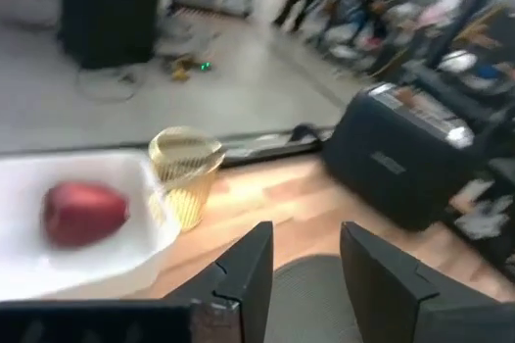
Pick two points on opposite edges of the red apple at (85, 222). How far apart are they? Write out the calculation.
True size ~ 6.3 cm
Opposite edges: (85, 182), (85, 244)
Apparent size = 244 - 182 = 62 px
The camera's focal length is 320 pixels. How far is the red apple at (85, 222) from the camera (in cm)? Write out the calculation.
Depth = focal length * true size / apparent size = 320 * 6.3 / 62 = 32.5 cm
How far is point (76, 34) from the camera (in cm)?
197.2
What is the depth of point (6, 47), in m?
1.99
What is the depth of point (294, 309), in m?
0.38
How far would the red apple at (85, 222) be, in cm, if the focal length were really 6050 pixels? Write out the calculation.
Depth = focal length * true size / apparent size = 6050 * 6.3 / 62 = 614.8 cm
